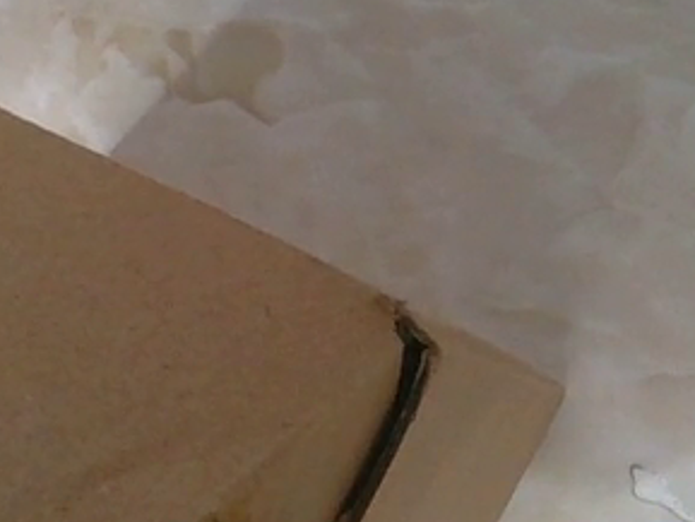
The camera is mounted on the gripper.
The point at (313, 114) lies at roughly 10.4 inches from the camera.
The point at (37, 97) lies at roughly 11.8 inches from the camera.
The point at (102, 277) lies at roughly 3.9 inches from the camera.
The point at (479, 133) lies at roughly 9.8 inches from the camera.
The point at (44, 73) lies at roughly 11.7 inches from the camera.
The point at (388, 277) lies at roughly 10.1 inches from the camera.
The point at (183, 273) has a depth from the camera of 4.1 inches.
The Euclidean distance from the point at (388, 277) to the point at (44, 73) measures 5.3 inches.
